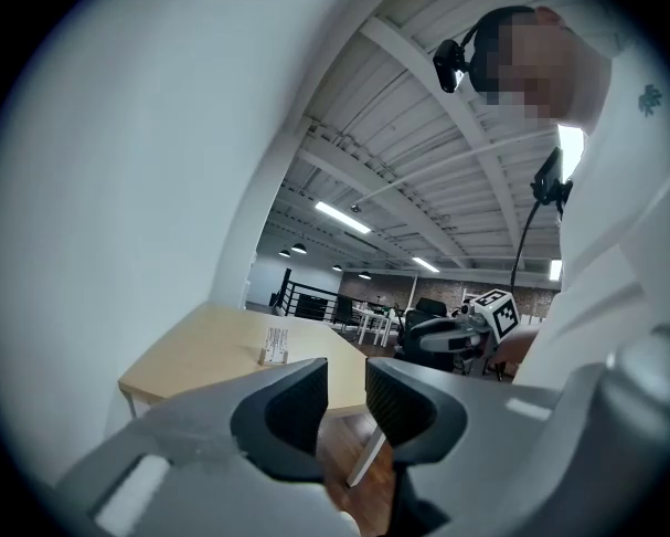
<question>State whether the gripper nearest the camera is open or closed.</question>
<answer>It is open.</answer>
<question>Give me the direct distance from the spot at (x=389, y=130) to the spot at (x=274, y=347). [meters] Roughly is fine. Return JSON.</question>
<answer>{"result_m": 2.3}</answer>
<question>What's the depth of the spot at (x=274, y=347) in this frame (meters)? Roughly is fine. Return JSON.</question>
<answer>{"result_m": 0.6}</answer>
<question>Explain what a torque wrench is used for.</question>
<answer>A torque wrench is used to tighten bolts or nuts to a specific torque.</answer>
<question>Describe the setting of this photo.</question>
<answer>It is a large indoor room, like an office or workshop, with a white beamed ceiling and a light wooden table.</answer>
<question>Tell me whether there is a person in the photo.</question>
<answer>Yes, there is.</answer>
